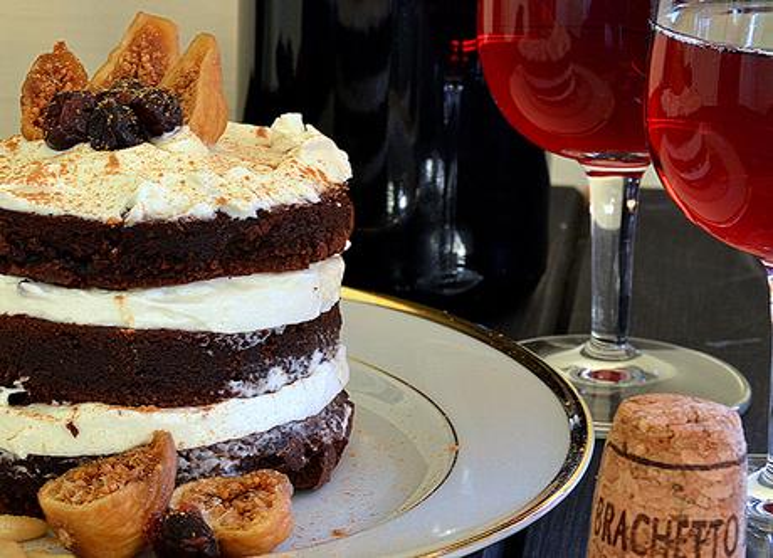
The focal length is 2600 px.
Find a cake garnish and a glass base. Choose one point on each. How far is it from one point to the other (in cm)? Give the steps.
Cake garnish: at (126, 91), depth ≈ 69.5 cm
Glass base: at (641, 375), depth ≈ 80.2 cm
Difference across the image ≈ 16.8 cm
Depth difference = 80.2 - 69.5 = 10.7 cm
Straight-line distance = sqrt(difference across the image^2 + depth difference^2) = sqrt(16.8^2 + 10.7^2) = 19.9 cm
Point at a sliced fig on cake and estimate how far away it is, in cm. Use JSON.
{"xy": [200, 88], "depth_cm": 71.0}
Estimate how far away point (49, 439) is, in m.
0.682
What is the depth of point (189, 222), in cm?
66.5
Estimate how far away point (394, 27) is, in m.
0.835
